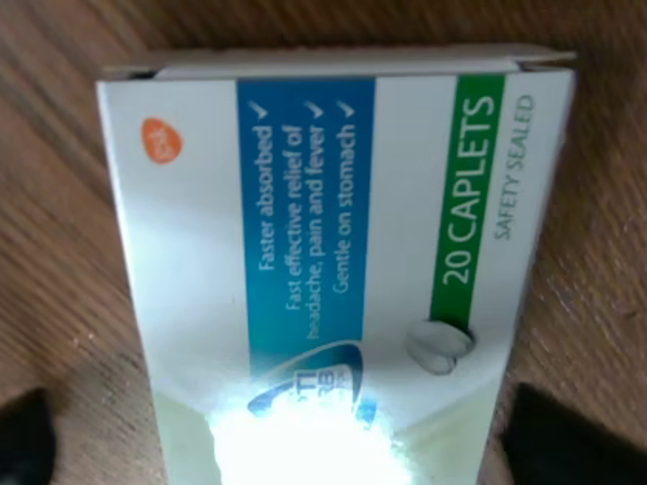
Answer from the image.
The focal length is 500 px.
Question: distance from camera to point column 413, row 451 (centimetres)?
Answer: ~7.5 centimetres

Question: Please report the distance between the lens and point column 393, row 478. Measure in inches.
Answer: ~3.0 inches

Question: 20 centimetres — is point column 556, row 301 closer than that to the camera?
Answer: yes

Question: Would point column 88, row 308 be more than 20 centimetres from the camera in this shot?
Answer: no

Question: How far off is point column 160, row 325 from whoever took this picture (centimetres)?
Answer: ~6.3 centimetres

